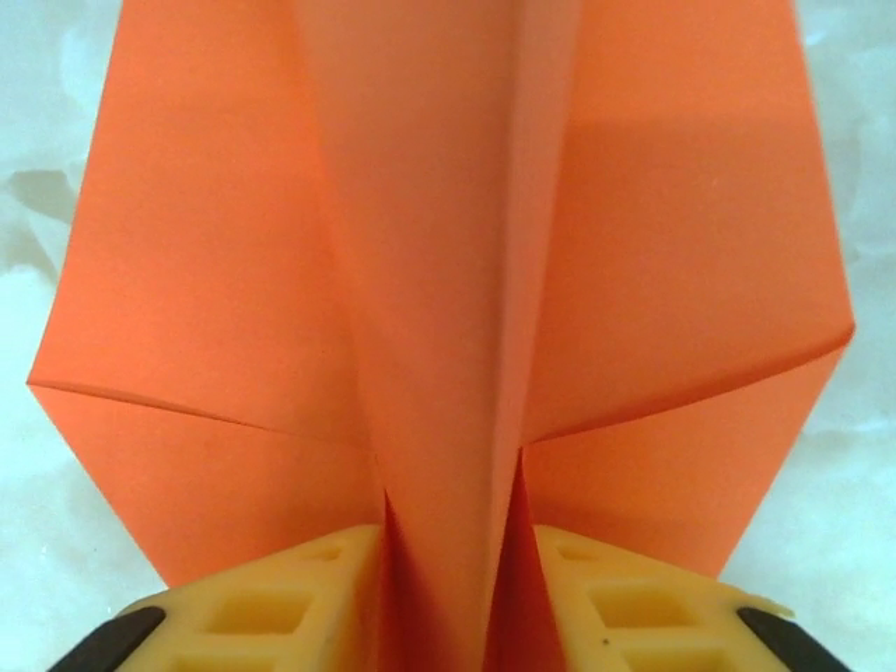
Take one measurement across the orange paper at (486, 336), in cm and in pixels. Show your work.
Real size ≈ 12.8 cm
Edges: (45, 336), (849, 336)
Apparent size = 849 - 45 = 804 px
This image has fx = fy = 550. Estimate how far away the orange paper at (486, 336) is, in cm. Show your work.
Distance = focal length × real size / apparent size = 550 × 12.8 / 804 = 8.8 cm
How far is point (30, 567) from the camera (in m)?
0.09
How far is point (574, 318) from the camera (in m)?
0.09
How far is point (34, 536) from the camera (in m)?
0.09
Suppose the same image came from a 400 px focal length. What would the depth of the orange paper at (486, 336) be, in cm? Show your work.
Distance = focal length × real size / apparent size = 400 × 12.8 / 804 = 6.4 cm
